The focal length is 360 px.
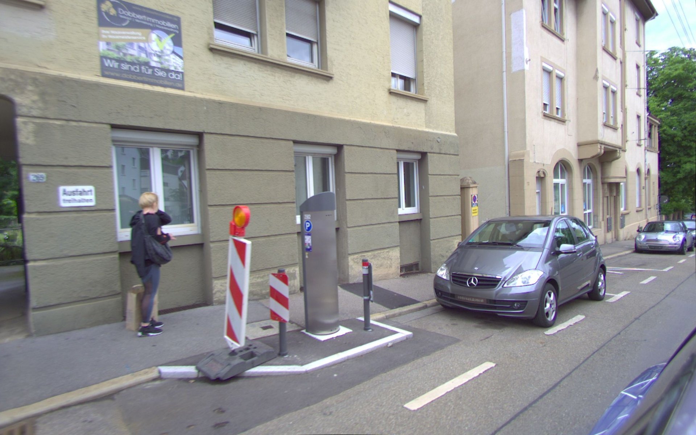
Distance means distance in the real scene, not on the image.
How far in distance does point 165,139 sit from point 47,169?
4.73ft

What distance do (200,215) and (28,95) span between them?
7.96 feet

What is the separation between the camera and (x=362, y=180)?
7.39 meters

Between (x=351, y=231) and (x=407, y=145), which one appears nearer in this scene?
(x=351, y=231)

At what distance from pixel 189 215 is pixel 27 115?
231cm

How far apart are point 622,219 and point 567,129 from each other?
9338 millimetres

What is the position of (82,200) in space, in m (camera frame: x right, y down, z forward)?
(-3.18, -0.15, 4.38)

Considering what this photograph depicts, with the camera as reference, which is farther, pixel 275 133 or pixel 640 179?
pixel 640 179

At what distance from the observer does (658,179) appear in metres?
27.9

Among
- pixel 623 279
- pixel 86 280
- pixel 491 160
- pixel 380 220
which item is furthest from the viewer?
pixel 491 160

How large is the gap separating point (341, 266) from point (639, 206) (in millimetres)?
25600

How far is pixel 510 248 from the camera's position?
5.57 meters

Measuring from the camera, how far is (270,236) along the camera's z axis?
602cm

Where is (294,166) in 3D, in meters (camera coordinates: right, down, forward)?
(-0.86, -0.79, 6.32)

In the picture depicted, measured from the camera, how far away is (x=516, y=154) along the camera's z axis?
12.9m

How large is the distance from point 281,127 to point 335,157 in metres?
1.50

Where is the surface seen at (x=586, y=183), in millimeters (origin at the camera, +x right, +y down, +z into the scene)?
(11386, -1321, 16832)

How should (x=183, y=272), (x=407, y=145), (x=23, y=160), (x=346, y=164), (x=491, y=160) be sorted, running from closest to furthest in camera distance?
(x=23, y=160) → (x=183, y=272) → (x=346, y=164) → (x=407, y=145) → (x=491, y=160)

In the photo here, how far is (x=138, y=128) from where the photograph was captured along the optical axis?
4.92 meters

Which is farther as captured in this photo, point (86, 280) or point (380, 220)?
point (380, 220)

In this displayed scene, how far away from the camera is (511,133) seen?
517 inches

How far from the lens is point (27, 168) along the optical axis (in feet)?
13.2

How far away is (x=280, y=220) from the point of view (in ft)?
20.1
